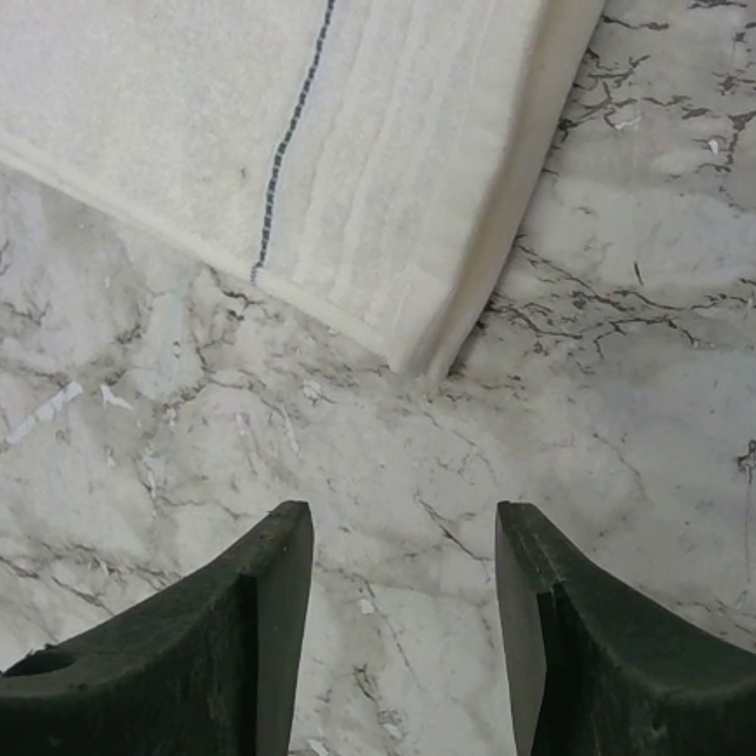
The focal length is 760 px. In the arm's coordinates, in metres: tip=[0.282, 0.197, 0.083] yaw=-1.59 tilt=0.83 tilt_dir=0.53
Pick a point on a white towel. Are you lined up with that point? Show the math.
White towel: at (313, 134)
Going straight down, the gripper lands at: (538, 446)
Offset right in the picture ≈ -0.071 m
Offset up in the picture ≈ 0.088 m
Picture right, in the arm's axes = (cos(yaw), sin(yaw)) = (cos(-1.59), sin(-1.59)) = (-0.019, -1.000)
Picture up, in the arm's axes = (-sin(yaw), cos(yaw)) = (1.000, -0.019)
Move = offset right × picture right + offset up × picture up = -0.071 × (-0.019, -1.000) + 0.088 × (1.000, -0.019) = (0.089, 0.069) m
Goal = tip + move = (0.282, 0.197) + (0.089, 0.069) = (0.371, 0.266) m
Length of the move = √(0.089² + 0.069²) = 0.113 m
Lined up (within 0.02 m)? 0.113 ≥ 0.02, so no
